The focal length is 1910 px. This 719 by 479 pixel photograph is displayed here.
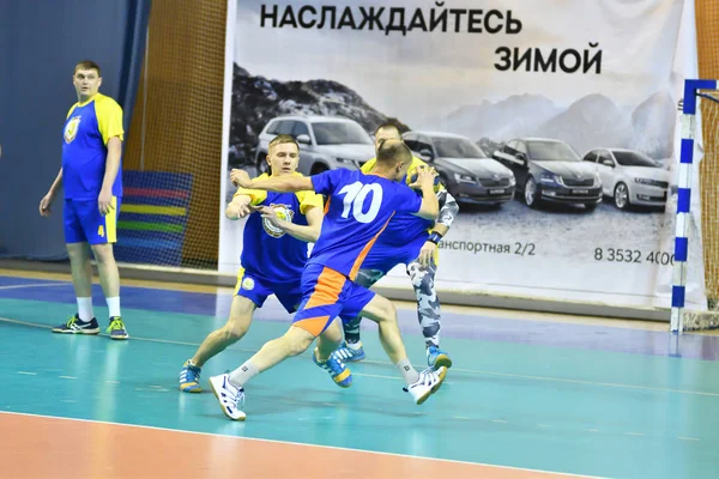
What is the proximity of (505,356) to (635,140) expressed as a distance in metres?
5.82

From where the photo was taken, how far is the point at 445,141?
21663 millimetres

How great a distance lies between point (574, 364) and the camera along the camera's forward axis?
1503cm

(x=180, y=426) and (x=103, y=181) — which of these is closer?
(x=180, y=426)

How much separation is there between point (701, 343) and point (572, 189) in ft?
12.2

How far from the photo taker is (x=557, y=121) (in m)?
21.1

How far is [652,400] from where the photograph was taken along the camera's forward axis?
12.6 meters

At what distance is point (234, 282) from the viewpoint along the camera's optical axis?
23.0m

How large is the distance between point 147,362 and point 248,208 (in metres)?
3.14

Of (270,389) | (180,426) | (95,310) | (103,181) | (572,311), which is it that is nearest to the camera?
(180,426)

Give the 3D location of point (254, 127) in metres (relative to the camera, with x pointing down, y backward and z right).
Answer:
(-1.35, -23.03, -1.27)

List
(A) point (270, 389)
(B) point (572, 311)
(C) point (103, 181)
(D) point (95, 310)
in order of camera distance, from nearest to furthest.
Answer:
(A) point (270, 389) < (C) point (103, 181) < (D) point (95, 310) < (B) point (572, 311)

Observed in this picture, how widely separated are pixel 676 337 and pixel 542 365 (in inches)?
161

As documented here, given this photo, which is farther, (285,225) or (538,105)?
(538,105)

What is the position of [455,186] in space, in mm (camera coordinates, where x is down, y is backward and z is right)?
(-608, -21753, 1100)

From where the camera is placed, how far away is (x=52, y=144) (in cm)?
2441

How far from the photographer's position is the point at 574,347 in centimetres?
1672

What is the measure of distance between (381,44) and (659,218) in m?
3.90

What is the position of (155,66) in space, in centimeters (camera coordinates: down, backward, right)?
(-227, -2495, -267)

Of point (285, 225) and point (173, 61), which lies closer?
point (285, 225)

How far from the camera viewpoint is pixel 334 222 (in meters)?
10.5

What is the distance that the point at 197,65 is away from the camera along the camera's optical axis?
24.6m

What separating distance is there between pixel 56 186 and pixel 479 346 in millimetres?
3851
